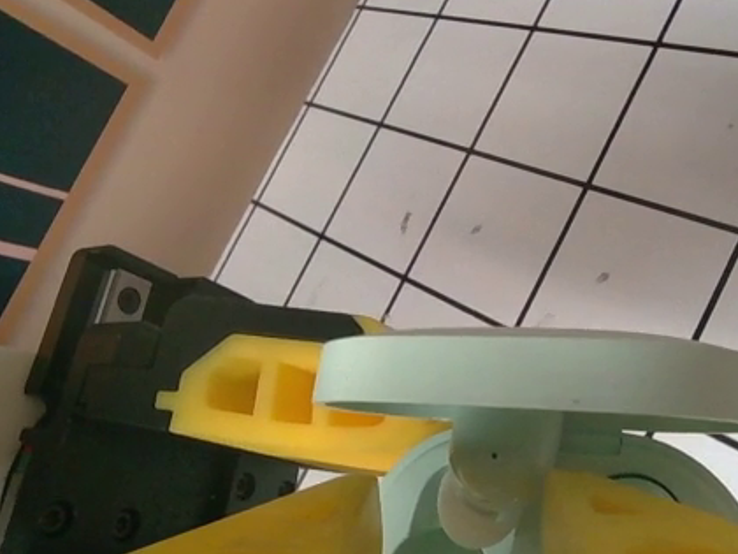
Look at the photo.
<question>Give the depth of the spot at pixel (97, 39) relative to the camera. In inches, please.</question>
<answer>22.9 in or so.</answer>
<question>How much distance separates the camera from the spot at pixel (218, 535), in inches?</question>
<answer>Somewhere near 3.0 in.</answer>
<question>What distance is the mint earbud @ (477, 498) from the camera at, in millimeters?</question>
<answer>Looks like 97 mm.</answer>
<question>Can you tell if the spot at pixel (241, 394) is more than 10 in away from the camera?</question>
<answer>No</answer>
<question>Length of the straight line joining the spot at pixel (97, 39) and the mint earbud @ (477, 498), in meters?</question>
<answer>Close to 0.584 m.</answer>
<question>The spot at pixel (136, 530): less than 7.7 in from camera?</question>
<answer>Yes</answer>
